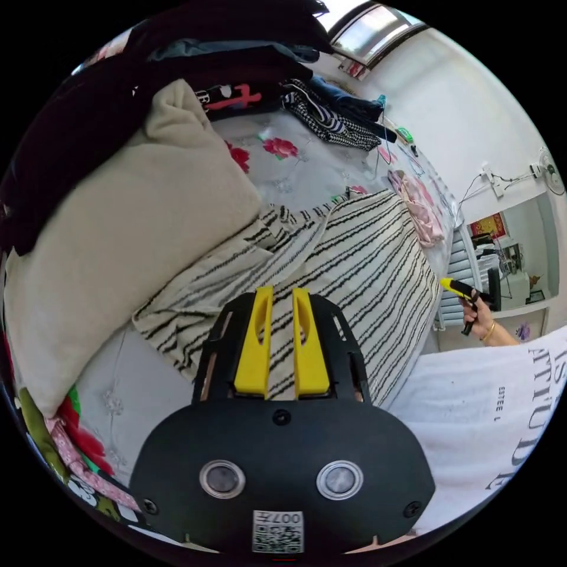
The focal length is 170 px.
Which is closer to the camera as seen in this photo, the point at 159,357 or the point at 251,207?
the point at 159,357

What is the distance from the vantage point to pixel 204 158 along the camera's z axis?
0.586ft

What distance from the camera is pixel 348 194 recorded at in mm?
347

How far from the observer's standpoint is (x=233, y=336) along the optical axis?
0.264 ft

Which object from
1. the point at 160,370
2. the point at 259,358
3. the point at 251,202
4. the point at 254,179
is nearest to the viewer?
the point at 259,358

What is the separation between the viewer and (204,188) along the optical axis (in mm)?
176

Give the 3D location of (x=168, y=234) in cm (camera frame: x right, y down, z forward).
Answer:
(-13.3, -6.2, 15.6)

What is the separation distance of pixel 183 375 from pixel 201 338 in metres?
0.054

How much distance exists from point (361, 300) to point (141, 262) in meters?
0.337

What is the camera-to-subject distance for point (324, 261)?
26.8 cm

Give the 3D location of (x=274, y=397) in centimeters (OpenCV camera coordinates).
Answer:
(-1.6, 15.6, 20.9)

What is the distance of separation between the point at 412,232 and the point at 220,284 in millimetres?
574

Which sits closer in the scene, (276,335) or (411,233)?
(276,335)

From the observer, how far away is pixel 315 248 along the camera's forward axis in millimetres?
266

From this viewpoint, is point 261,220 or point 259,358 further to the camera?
point 261,220

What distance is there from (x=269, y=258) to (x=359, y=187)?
39.0 centimetres

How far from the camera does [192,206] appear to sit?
0.560 ft

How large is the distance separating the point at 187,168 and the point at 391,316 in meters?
0.467

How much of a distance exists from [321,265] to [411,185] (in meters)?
0.680

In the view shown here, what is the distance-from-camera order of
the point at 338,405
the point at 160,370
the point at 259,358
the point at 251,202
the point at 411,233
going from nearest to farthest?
the point at 338,405
the point at 259,358
the point at 160,370
the point at 251,202
the point at 411,233

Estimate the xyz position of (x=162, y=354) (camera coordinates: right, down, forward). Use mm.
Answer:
(-142, 75, 151)

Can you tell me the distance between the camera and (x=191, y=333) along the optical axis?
0.545ft

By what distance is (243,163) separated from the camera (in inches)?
10.75
